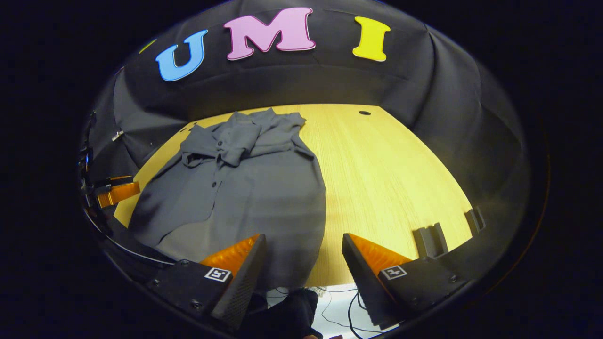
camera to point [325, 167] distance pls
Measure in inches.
around 12.2 in
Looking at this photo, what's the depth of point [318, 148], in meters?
around 0.368 m
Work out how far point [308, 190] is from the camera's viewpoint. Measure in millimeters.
around 255 mm
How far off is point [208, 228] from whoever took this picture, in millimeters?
around 208 mm
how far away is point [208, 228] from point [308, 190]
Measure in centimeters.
around 19.4 cm
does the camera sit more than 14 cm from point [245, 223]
yes
